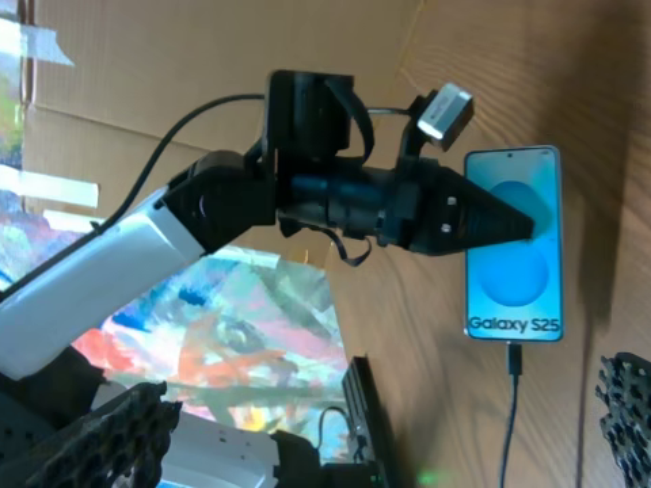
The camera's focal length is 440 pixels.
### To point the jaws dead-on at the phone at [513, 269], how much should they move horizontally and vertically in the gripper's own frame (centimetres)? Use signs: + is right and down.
[10.1, 7.6]

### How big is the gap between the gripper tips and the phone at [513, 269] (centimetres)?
24.0

